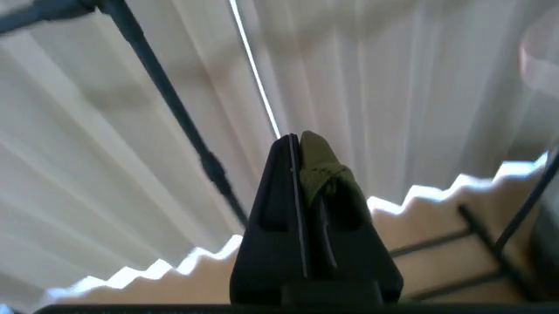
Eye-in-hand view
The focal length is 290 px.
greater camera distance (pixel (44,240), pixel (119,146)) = pixel (44,240)
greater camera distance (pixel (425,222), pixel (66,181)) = pixel (425,222)
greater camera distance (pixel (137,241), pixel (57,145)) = pixel (137,241)
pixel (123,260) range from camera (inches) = 46
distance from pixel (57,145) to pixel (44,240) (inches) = 19
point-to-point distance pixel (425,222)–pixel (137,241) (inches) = 44
